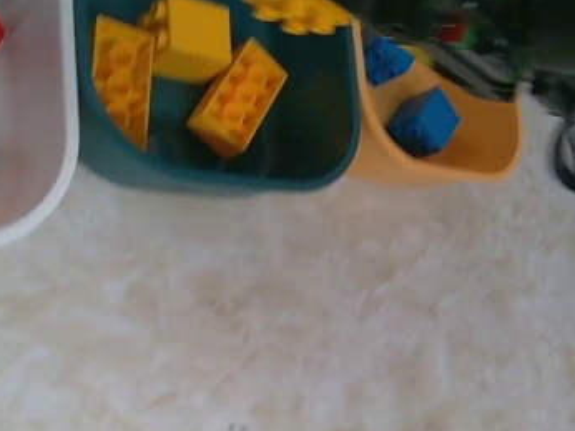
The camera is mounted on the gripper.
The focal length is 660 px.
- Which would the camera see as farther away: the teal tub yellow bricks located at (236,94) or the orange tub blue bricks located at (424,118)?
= orange tub blue bricks
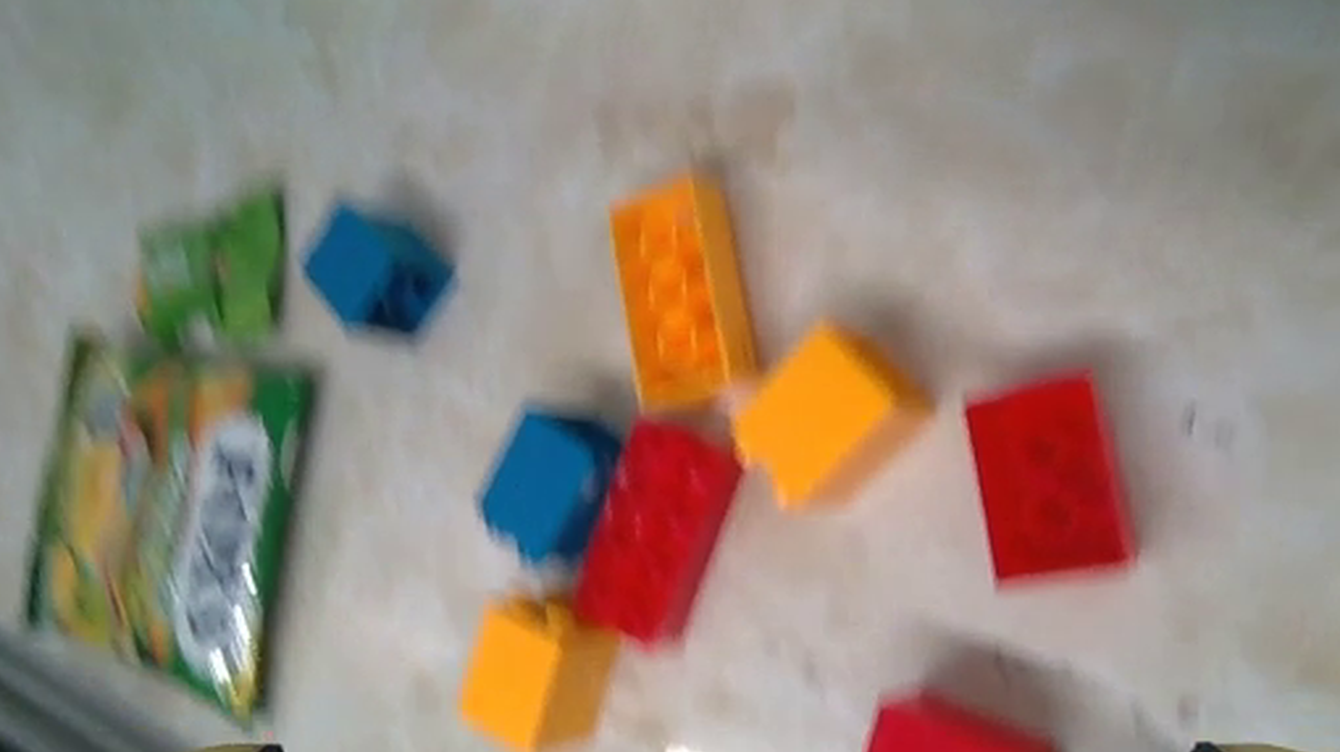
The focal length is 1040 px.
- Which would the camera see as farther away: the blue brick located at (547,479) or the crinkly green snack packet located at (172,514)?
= crinkly green snack packet
